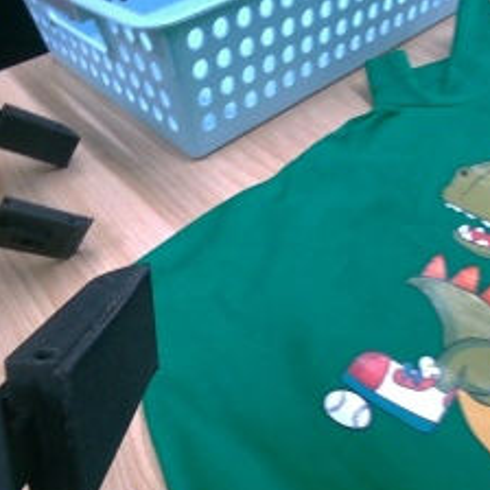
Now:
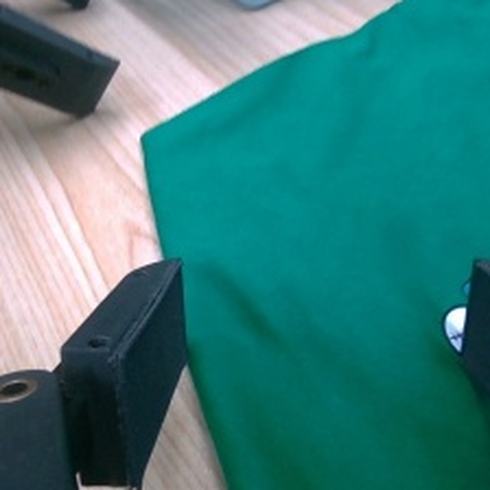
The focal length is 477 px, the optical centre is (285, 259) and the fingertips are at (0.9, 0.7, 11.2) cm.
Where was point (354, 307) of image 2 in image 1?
[263, 397]
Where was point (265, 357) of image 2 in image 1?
[204, 437]
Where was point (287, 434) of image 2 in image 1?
[218, 488]
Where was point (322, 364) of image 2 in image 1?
[241, 439]
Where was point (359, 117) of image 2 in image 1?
[274, 249]
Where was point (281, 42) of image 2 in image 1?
[219, 187]
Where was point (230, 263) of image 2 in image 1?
[180, 373]
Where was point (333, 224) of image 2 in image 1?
[251, 337]
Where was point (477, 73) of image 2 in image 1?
[359, 207]
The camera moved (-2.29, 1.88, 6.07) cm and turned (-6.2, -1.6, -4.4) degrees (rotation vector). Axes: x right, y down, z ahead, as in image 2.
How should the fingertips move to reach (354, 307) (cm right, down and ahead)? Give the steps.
Match in image 1: (263, 397)
Lens distortion: small
Corrected for the turn = (263, 397) rotated by (6.2, 1.6, 4.4) degrees = (268, 341)
Parallax in x = 268 - 354 = -86 px
Pixels from centre = 268 - 285 = -17 px
Depth = (focal length × move right - pixels from centre × move ahead) / parallax = (477 × (-2.29) - (-17) × 6.07) / (-86) = (-1092.33 - (-103.19)) / (-86) = -989.14 / (-86) = 11.5 cm
Right of the camera = (x - centre x) × depth / focal length = (354 - 285) × 11.5 / 477 = 1.7 cm
Down from the camera = (y - centre y) × depth / focal length = (307 - 259) × 11.5 / 477 = 1.2 cm
From the fingertips = (right, down, depth) - fingertips = (1.7, 1.2, 11.5) - (0.9, 0.7, 11.2) = (0.8, 0.5, 0.3) cm
Is that point where the fingertips would close? yes
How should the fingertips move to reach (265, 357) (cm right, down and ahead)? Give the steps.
Match in image 1: (204, 437)
Lens distortion: small
Corrected for the turn = (204, 437) rotated by (6.2, 1.6, 4.4) degrees = (209, 374)
Parallax in x = 209 - 265 = -56 px
Pixels from centre = 209 - 285 = -76 px
Depth = (focal length × move right - pixels from centre × move ahead) / parallax = (477 × (-2.29) - (-76) × 6.07) / (-56) = (-1092.33 - (-461.32)) / (-56) = -631.01 / (-56) = 11.3 cm
Right of the camera = (x - centre x) × depth / focal length = (265 - 285) × 11.3 / 477 = -0.5 cm
Down from the camera = (y - centre y) × depth / focal length = (357 - 259) × 11.3 / 477 = 2.3 cm
From the fingertips = (right, down, depth) - fingertips = (-0.5, 2.3, 11.3) - (0.9, 0.7, 11.2) = (-1.4, 1.6, 0.1) cm
Is that point where the fingertips would close? maybe
